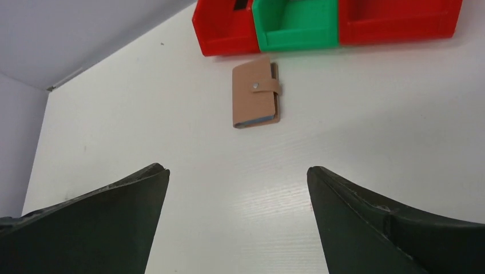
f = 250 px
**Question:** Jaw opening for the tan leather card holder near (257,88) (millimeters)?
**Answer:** Approximately 79 mm.

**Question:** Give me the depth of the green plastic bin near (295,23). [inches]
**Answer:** The depth is 16.2 in.

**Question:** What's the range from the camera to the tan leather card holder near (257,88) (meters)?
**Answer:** About 0.382 m.

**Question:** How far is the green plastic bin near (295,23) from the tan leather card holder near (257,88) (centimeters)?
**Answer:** Straight line: 13.7 cm.

